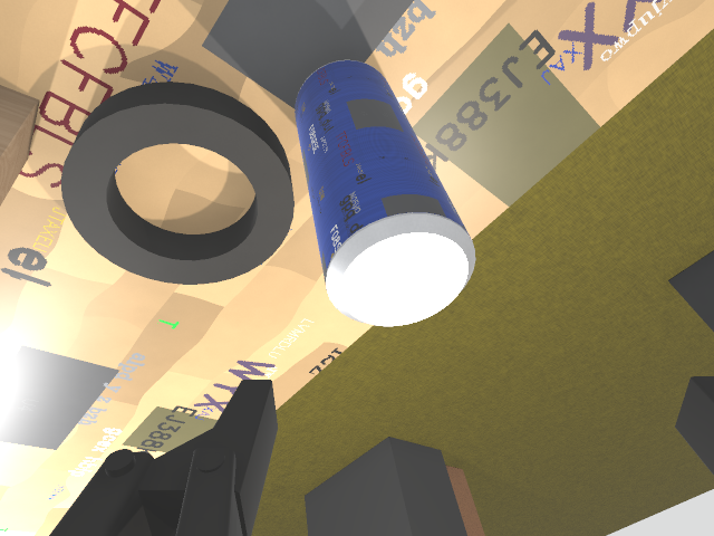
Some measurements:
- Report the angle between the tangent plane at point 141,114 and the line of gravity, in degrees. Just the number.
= 90
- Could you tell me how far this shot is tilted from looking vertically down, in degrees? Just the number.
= 45
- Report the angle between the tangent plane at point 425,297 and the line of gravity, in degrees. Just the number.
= 90
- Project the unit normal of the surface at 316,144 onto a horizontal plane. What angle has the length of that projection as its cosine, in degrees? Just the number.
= 0
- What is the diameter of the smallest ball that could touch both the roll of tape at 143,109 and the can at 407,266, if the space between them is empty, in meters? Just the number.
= 0.013
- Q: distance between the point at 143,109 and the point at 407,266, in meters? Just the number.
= 0.146
